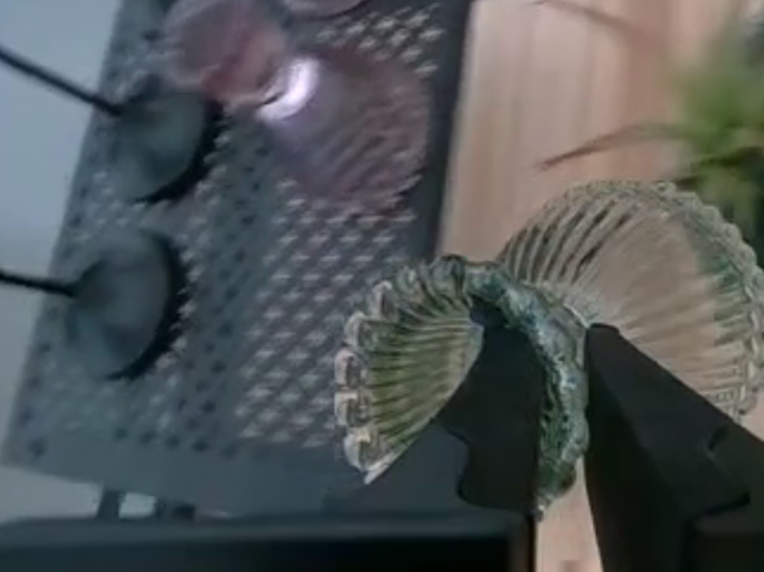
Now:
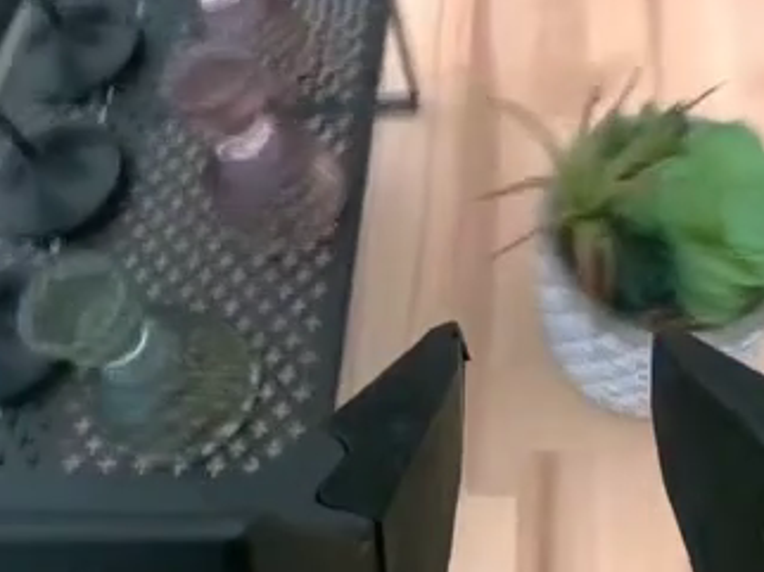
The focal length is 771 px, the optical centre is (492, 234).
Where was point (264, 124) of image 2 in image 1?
[299, 67]
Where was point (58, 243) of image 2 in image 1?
[165, 200]
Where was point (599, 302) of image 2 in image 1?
hidden
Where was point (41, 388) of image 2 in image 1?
[147, 362]
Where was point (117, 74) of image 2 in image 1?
hidden
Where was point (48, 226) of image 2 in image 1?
[146, 187]
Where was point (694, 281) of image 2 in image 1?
out of view
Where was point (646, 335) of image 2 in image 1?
out of view
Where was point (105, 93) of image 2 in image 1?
hidden
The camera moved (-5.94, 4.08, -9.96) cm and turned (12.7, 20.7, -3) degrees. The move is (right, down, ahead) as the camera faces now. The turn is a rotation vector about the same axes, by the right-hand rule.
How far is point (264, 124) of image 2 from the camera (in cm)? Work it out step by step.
Same point in image 1: (299, 67)
Lens distortion: small
With the camera's turn undone = (299, 67) rotated by (-12.7, -20.7, 3) degrees = (-26, 209)
Shift in x = -26 - 264 = -290 px
Pixels from centre = -26 - 492 = -518 px
Depth = (focal length · move right - pixels from centre · move ahead) / shift = (771 · (-5.94) - (-518) · (-9.96)) / (-290) = (-4579.74 - 5159.28) / (-290) = -9739.02 / (-290) = 33.6 cm
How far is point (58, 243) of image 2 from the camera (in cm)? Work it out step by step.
Same point in image 1: (165, 200)
Lens distortion: small
With the camera's turn undone = (165, 200) rotated by (-12.7, -20.7, 3) degrees = (-256, 358)
Shift in x = -256 - 58 = -314 px
Pixels from centre = -256 - 492 = -748 px
Depth = (focal length · move right - pixels from centre · move ahead) / shift = (771 · (-5.94) - (-748) · (-9.96)) / (-314) = (-4579.74 - 7450.08) / (-314) = -12029.82 / (-314) = 38.3 cm
